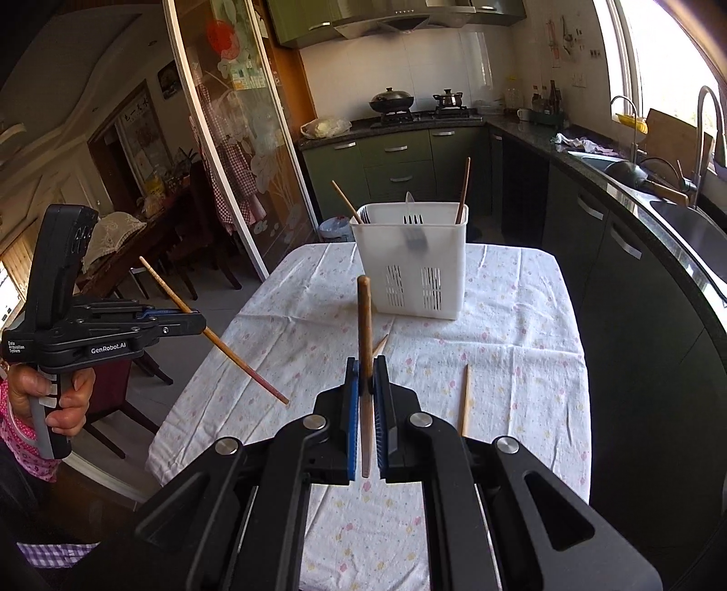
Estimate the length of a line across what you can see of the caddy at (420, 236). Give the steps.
True size ≈ 13.8 cm
Opposite edges: (352, 233), (466, 239)
Size in pixels = √((466 − 352)² + (239 − 233)²) = 114 px
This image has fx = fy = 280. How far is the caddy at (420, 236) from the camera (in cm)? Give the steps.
Depth = focal length × true size / size in pixels = 280 × 13.8 / 114 = 33.9 cm
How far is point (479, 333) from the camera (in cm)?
35.9
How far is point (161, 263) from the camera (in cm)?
247.8
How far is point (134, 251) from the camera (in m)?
1.33
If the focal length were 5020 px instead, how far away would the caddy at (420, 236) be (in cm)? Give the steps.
Depth = focal length × true size / size in pixels = 5020 × 13.8 / 114 = 607.7 cm
